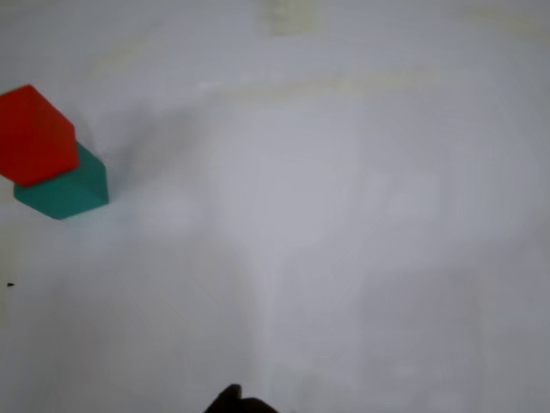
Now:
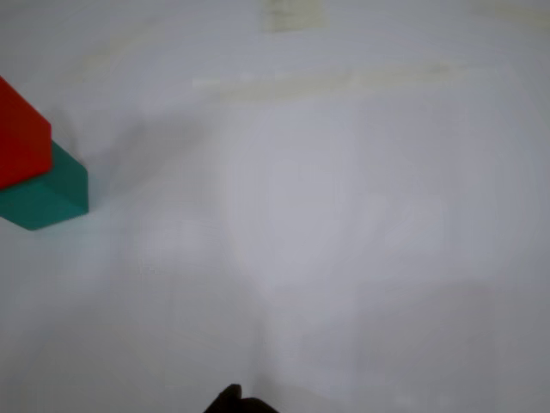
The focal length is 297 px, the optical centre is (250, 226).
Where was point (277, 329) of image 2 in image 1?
[277, 301]
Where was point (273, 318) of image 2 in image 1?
[274, 292]
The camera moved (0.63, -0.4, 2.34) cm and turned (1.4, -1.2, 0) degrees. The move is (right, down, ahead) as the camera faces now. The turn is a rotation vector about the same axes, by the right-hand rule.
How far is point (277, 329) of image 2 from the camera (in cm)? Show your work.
In image 1: (277, 301)
Lens distortion: small
Without the rotation = (277, 301) rotated by (-1.4, 1.2, 0) degrees = (283, 309)
Disparity in y = 309 - 329 = -20 px
Pixels from centre = 309 - 226 = 83 px
Depth = (focal length · move down - pixels from centre · move ahead) / disparity = (297 · (-0.4) - 83 · 2.34) / (-20) = (-118.8 - 194.22) / (-20) = -313.02 / (-20) = 15.7 cm
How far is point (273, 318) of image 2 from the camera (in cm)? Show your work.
In image 1: (274, 292)
Lens distortion: small
Without the rotation = (274, 292) rotated by (-1.4, 1.2, 0) degrees = (280, 300)
Disparity in y = 300 - 318 = -18 px
Pixels from centre = 300 - 226 = 74 px
Depth = (focal length · move down - pixels from centre · move ahead) / disparity = (297 · (-0.4) - 74 · 2.34) / (-18) = (-118.8 - 173.16) / (-18) = -291.96 / (-18) = 16.2 cm
